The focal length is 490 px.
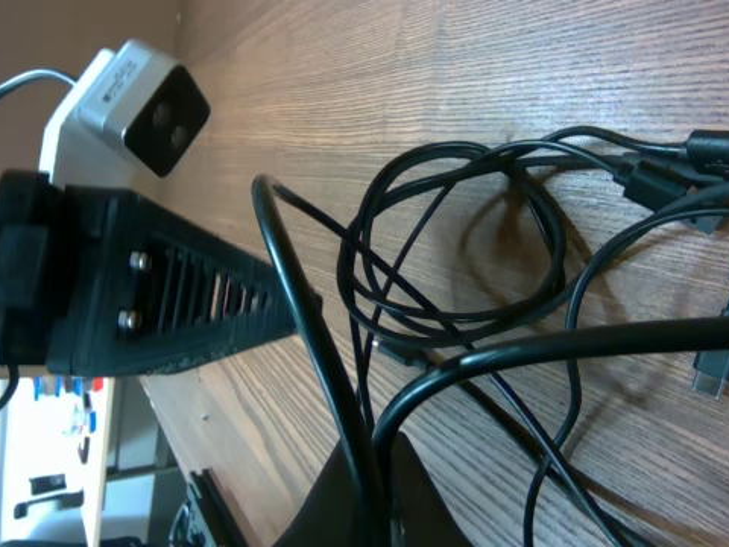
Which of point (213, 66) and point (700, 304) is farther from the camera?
point (213, 66)

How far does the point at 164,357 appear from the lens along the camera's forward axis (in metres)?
0.17

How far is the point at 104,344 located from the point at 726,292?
0.20m

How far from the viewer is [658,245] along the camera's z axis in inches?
6.50

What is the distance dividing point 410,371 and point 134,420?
2289 millimetres

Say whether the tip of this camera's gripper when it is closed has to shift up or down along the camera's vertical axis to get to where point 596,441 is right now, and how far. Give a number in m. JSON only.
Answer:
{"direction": "down", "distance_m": 0.028}

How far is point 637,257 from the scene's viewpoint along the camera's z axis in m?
0.17

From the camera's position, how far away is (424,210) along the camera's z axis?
0.27m

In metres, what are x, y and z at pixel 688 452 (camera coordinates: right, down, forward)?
(0.104, 0.057, 0.154)

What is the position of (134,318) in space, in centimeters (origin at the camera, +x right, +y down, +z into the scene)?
(-7.7, 1.5, 16.7)

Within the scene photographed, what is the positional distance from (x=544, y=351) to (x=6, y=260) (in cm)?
16.3

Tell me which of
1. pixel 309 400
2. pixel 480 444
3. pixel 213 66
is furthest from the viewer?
pixel 213 66

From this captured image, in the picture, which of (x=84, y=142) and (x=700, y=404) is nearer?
(x=700, y=404)

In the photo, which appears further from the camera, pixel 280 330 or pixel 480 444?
pixel 480 444

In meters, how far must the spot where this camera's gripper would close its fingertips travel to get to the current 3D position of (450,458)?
0.16

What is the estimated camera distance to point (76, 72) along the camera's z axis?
0.72 m

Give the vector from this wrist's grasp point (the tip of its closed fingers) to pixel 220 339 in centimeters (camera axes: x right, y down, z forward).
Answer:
(-5.3, -1.1, 8.0)

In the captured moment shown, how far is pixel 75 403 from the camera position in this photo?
2064 mm

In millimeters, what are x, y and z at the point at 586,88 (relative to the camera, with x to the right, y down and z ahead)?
(88, -73, 190)

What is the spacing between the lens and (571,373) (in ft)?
0.60

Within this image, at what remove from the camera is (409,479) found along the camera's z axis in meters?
0.07

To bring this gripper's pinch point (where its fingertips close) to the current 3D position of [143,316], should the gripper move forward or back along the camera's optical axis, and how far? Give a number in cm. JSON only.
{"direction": "forward", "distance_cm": 7.5}

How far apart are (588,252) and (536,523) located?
0.11 m

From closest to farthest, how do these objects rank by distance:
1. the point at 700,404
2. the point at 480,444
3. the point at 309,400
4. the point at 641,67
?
the point at 700,404
the point at 641,67
the point at 480,444
the point at 309,400

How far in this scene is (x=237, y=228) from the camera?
1.651 feet

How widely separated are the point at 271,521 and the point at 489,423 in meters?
0.26

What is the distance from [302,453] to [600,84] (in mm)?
306
